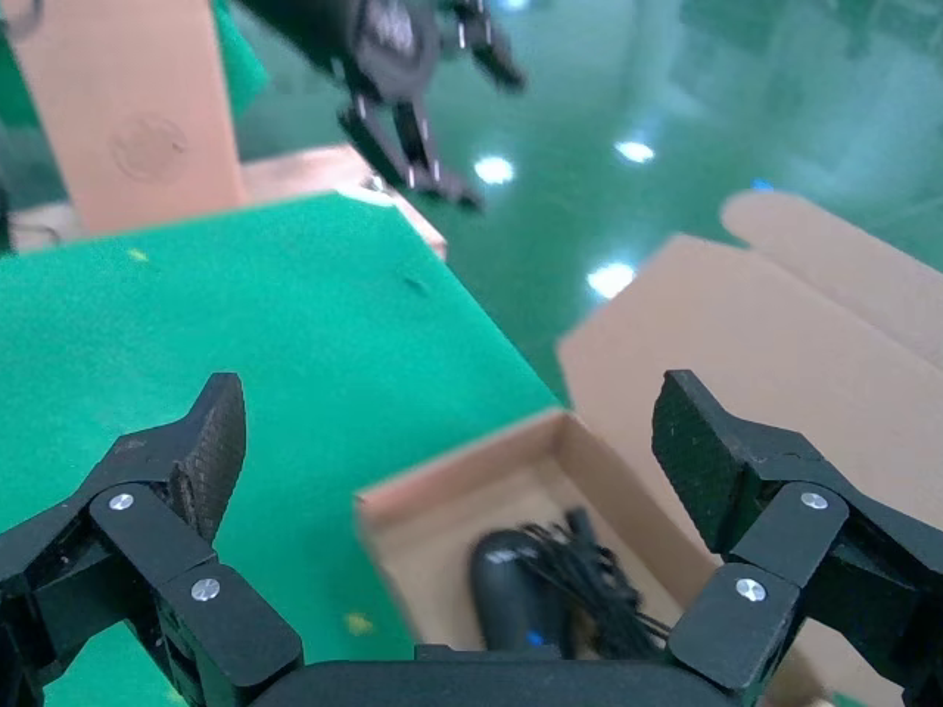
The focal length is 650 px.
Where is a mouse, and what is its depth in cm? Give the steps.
Location: (516, 589)
Endpoints: (476, 606), (555, 589)
Span in pixels = √((555 − 476)² + (606 − 589)²) = 81 px
Actual span ≈ 5.1 cm
Distance from the camera = focal length × actual span ÷ span in pixels = 650 × 5.1 ÷ 81 = 40.9 cm
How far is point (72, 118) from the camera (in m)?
1.392
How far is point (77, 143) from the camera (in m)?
1.430
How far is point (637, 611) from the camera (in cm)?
41.0
